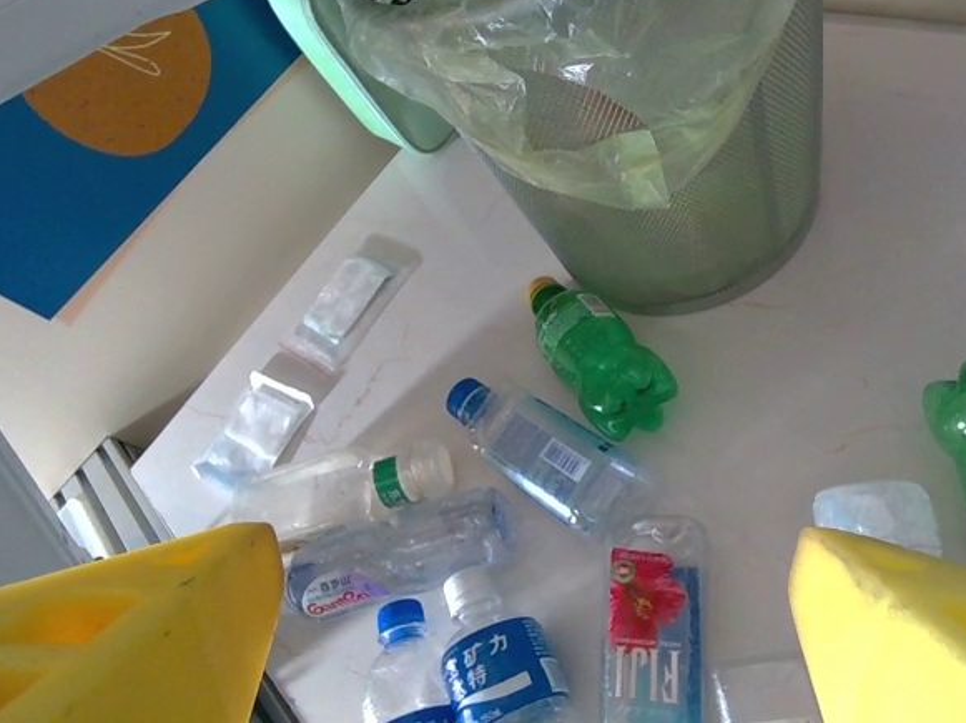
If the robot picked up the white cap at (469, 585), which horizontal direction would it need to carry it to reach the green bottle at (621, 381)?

Right.

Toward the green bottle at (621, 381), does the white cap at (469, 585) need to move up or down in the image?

Up.

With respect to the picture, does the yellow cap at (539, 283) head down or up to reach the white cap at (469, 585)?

Down.

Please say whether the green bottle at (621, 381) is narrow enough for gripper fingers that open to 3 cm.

No.

